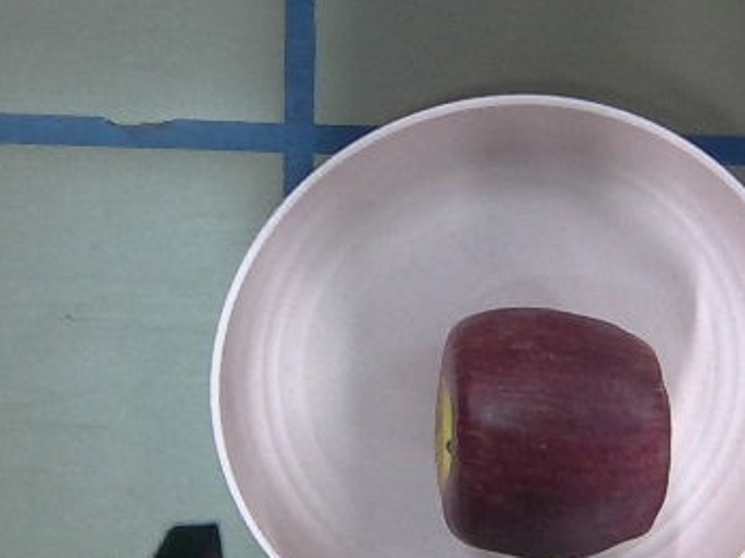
**Which direction should the gripper move sideways to line up with the apple?**
right

**Which way does the plate at (x=565, y=204) need to move, left or right, to be horizontally centred in the photo?**
left

**For the gripper to move toward the plate at (x=565, y=204), is the correct image-space direction up or down?**
up

